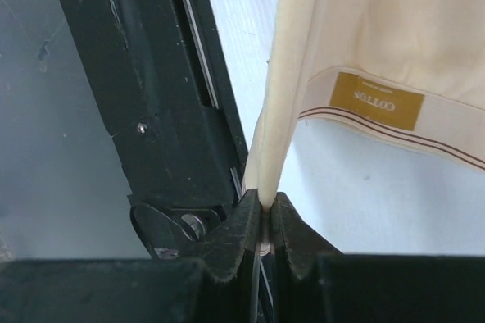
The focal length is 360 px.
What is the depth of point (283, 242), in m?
0.09
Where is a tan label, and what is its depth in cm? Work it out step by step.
Pixel: (388, 106)
Endpoints: (334, 89), (418, 113)
Apparent span = sqrt((418 - 334)**2 + (113 - 89)**2) = 87 px
Real span ~ 5.3 cm
Distance = focal length * real span / apparent span = 360 * 5.3 / 87 = 21.9 cm
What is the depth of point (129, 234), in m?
0.41
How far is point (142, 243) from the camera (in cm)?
38.8
